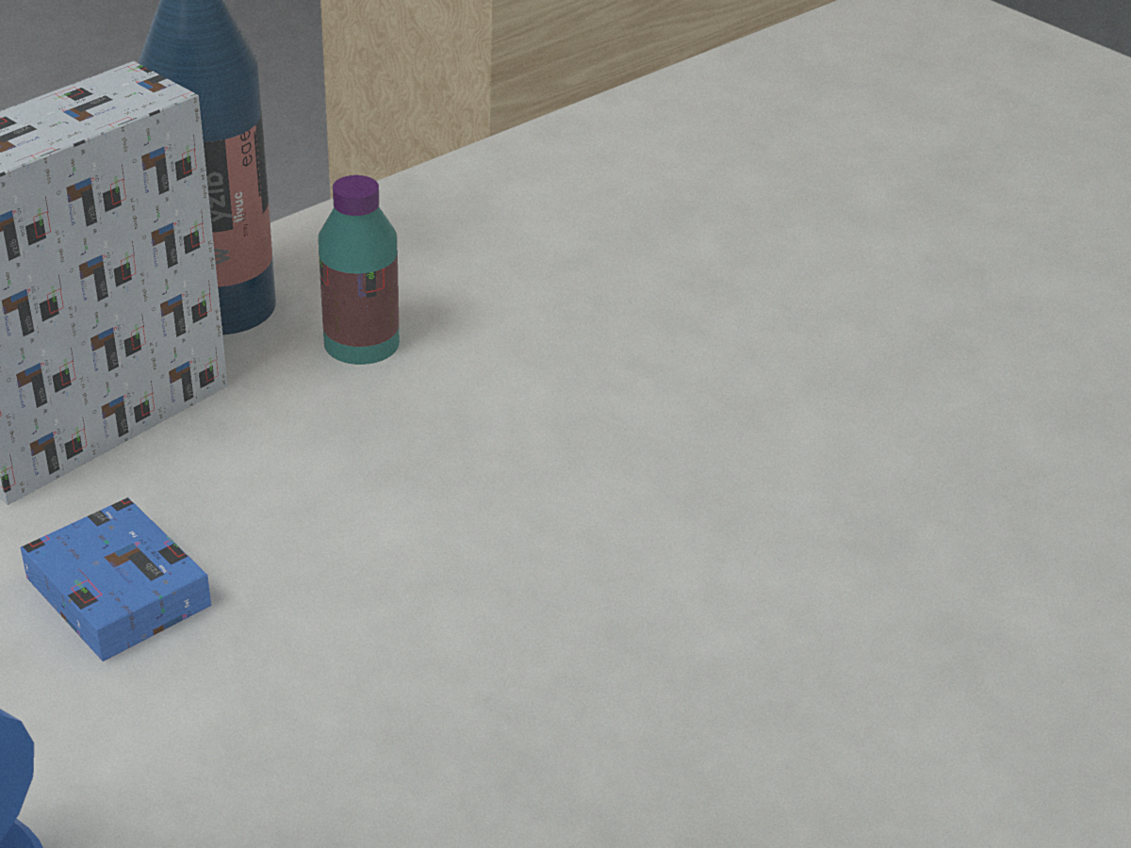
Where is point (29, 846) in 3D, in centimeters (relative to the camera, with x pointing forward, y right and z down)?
(78.2, -24.8, 19.6)

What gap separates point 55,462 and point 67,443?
0.014 meters

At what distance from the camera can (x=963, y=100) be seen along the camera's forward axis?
58.98 inches

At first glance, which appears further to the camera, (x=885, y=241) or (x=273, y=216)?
(x=273, y=216)

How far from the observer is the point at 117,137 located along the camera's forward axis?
0.958 metres

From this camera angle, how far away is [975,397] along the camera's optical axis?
114.9cm

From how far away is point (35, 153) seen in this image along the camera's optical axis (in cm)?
92.7

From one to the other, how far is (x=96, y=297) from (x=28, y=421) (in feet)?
0.277

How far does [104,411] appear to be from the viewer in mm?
1045

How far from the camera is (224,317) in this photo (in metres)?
1.160

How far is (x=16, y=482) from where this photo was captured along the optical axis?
1016mm

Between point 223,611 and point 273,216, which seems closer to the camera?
point 223,611

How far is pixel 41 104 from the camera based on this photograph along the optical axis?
972 millimetres

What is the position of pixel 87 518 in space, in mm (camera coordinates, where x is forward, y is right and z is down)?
(975, -276, 55)

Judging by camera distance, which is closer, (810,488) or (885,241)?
(810,488)

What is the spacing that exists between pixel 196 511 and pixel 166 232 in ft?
0.556

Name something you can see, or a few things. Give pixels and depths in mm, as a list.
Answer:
- box (116,578): 938 mm

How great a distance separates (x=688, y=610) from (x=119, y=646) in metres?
0.319
